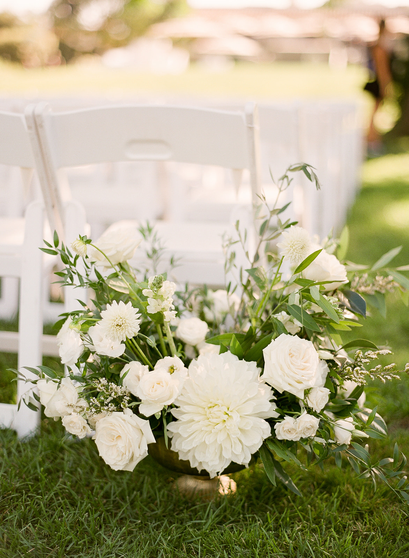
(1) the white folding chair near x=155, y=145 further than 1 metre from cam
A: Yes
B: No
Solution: A
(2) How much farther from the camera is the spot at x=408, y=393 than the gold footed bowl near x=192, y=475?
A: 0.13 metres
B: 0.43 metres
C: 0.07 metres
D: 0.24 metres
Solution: B
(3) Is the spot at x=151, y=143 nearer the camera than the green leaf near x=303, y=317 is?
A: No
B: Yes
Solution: A
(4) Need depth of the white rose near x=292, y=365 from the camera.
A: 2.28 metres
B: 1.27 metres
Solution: B
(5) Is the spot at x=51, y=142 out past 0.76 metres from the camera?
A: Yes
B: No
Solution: A
